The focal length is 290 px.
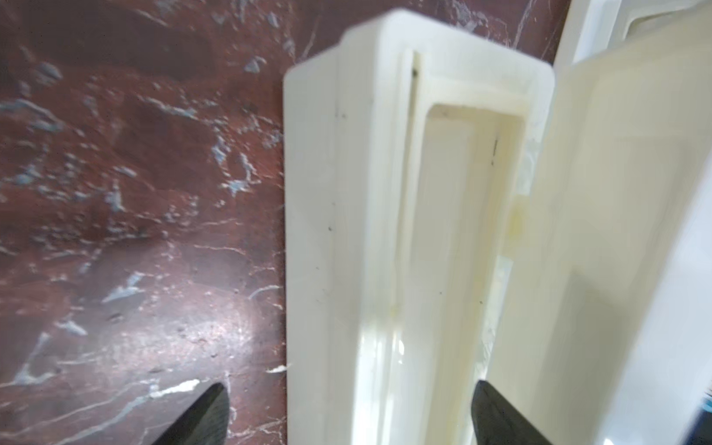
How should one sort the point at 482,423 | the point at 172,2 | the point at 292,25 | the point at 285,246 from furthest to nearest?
the point at 285,246
the point at 292,25
the point at 172,2
the point at 482,423

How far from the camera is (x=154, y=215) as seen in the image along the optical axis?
119 mm

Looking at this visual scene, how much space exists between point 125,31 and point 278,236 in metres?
0.095

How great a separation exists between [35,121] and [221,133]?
57 mm

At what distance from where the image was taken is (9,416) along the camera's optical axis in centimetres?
10.6

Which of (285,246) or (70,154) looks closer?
(70,154)

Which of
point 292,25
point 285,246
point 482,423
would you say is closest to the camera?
point 482,423

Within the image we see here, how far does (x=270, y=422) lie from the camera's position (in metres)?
0.178

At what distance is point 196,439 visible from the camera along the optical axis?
0.072 metres

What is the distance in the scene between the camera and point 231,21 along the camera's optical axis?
119mm

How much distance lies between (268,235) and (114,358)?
3.21 inches

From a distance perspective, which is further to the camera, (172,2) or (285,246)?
(285,246)

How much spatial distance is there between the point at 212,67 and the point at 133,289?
0.304 feet

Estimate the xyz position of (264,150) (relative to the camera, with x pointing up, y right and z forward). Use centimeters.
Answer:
(3.2, -4.4, 13.8)

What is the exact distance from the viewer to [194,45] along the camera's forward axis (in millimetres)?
113

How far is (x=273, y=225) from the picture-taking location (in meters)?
0.150

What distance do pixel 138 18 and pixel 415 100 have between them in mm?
103

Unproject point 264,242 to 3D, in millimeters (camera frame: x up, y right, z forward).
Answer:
(-10, -47, 149)

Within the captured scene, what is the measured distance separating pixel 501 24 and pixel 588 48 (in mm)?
105

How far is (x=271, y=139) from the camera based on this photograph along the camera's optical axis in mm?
139

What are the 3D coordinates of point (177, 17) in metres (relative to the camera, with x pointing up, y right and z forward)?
(0.072, -0.067, 0.109)

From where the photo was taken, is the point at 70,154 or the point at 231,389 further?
the point at 231,389

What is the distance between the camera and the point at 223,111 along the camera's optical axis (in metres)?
0.125
